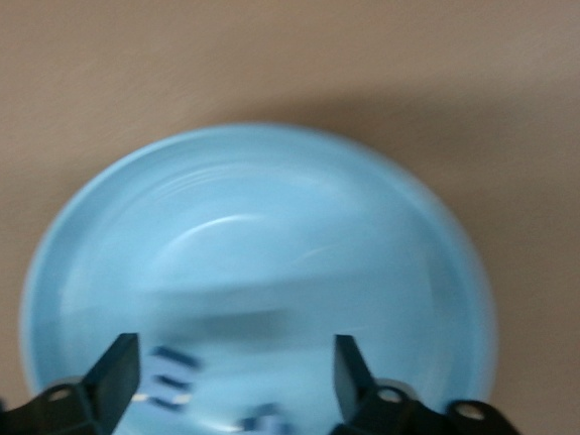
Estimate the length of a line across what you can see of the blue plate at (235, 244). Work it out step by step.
Actual size ≈ 20.7 cm
Edges: (26, 289), (487, 284)
Size in the image = √((487 − 26)² + (289 − 284)²) = 461 px
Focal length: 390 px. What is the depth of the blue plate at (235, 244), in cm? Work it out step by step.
Distance = focal length × actual size ÷ size in the image = 390 × 20.7 ÷ 461 = 17.5 cm
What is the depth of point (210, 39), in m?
0.167
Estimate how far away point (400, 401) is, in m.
0.106
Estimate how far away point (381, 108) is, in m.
0.169
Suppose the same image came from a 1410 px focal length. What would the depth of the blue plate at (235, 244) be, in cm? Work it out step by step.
Distance = focal length × actual size ÷ size in the image = 1410 × 20.7 ÷ 461 = 63.3 cm
